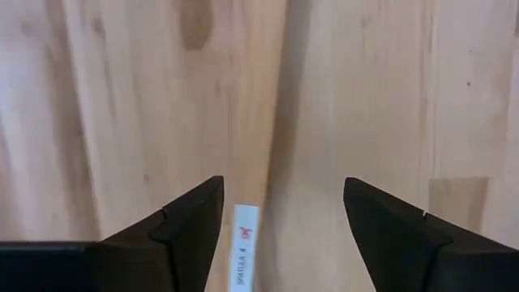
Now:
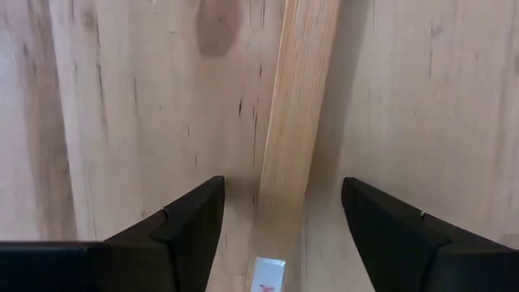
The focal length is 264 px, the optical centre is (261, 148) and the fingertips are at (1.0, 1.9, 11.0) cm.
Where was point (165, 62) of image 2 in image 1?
[158, 56]
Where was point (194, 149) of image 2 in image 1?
[184, 131]
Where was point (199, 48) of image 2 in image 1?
[182, 43]
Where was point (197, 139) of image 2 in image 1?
[186, 119]
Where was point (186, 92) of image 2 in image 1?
[175, 79]
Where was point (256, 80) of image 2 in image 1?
[228, 66]
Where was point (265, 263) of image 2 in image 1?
[242, 208]
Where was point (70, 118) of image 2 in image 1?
[86, 108]
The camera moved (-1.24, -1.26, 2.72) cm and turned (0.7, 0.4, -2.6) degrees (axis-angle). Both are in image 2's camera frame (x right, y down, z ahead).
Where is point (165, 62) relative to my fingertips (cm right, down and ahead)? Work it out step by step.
Match in image 1: (158, 56)
Lens distortion: small
Without the rotation = (158, 56) rotated by (-0.7, -0.4, 2.6) degrees = (161, 55)
Parallax in y = 55 - 62 = -7 px, too small to triangulate
Depth by eye ≈ 9.5 cm
Right of the camera = (x - centre x) × depth / focal length = (165 - 261) × 9.5 / 264 = -3.5 cm
Down from the camera = (y - centre y) × depth / focal length = (62 - 148) × 9.5 / 264 = -3.1 cm
From the fingertips = (right, down, depth) - fingertips = (-3.5, -3.1, 9.5) - (1.0, 1.9, 11.0) = (-4.5, -5.0, -1.5) cm
Between the fingers? no
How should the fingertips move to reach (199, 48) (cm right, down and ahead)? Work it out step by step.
Match in image 1: (182, 43)
Lens distortion: small
Without the rotation = (182, 43) rotated by (-0.7, -0.4, 2.6) degrees = (185, 43)
Parallax in x = 185 - 199 = -14 px
Pixels from centre = 185 - 261 = -76 px
Depth = (focal length × move right - pixels from centre × move ahead) / parallax = (264 × (-1.24) - (-76) × 2.72) / (-14) = (-327.36 - (-206.72)) / (-14) = -120.64 / (-14) = 8.6 cm
Right of the camera = (x - centre x) × depth / focal length = (199 - 261) × 8.6 / 264 = -2.0 cm
Down from the camera = (y - centre y) × depth / focal length = (48 - 148) × 8.6 / 264 = -3.3 cm
From the fingertips = (right, down, depth) - fingertips = (-2.0, -3.3, 8.6) - (1.0, 1.9, 11.0) = (-3.0, -5.2, -2.4) cm
Between the fingers? no
